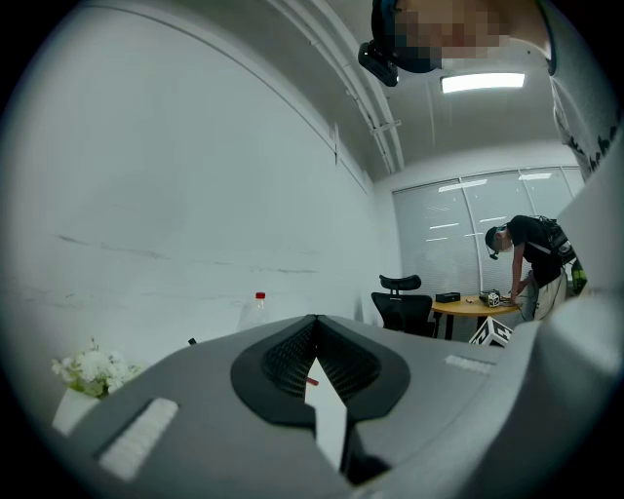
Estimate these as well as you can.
The camera is separated from the surface at (291, 239) by 68.6 cm.
The camera is separated from the surface at (363, 172) by 187.4 cm.
The camera is separated from the surface at (333, 214) by 103.6 cm.
The camera is separated from the surface at (189, 151) by 34.3 cm.
The camera is separated from the surface at (259, 239) by 55.5 cm.
The camera is separated from the surface at (391, 142) by 173.6 cm.
distance from the surface at (189, 151) to the surface at (363, 172) is roughly 203.8 cm
